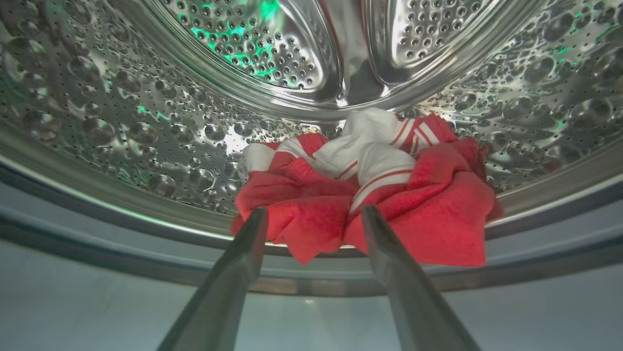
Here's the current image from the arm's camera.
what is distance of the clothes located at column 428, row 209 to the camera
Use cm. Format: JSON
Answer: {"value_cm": 10.9}
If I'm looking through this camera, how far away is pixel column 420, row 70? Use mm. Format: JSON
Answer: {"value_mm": 293}
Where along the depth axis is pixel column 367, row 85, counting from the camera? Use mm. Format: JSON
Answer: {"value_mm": 324}
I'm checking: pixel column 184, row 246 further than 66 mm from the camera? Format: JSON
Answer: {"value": true}
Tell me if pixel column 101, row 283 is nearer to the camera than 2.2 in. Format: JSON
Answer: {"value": false}
